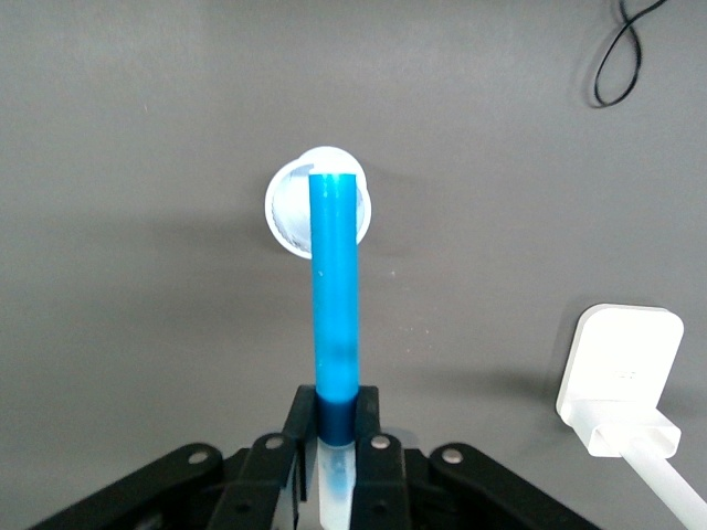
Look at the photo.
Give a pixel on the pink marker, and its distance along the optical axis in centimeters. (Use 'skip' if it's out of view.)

skip

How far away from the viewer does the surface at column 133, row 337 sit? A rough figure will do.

About 52 centimetres.

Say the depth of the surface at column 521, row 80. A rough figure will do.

About 42 centimetres.

